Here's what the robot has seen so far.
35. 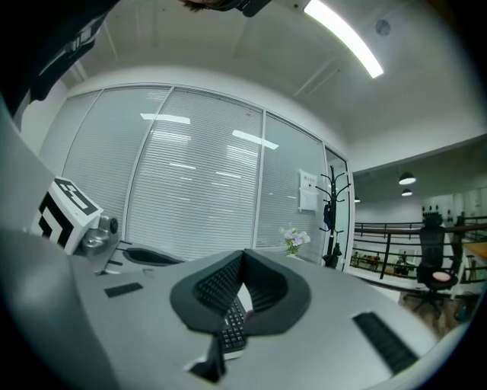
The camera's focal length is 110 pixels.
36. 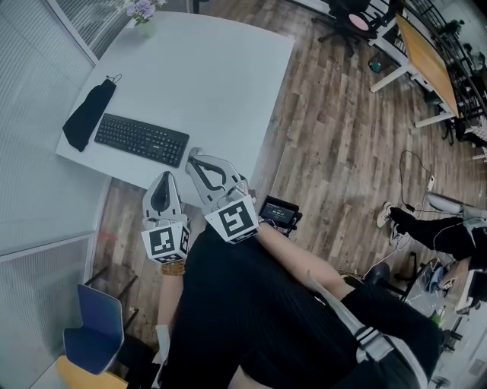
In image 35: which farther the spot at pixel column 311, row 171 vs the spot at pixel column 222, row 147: spot at pixel column 311, row 171
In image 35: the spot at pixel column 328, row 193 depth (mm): 1100
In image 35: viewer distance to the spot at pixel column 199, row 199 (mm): 892
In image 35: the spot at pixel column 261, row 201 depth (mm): 1073
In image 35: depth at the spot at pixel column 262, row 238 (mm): 1036
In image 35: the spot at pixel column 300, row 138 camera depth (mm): 1356
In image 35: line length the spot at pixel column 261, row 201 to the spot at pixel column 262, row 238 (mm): 355
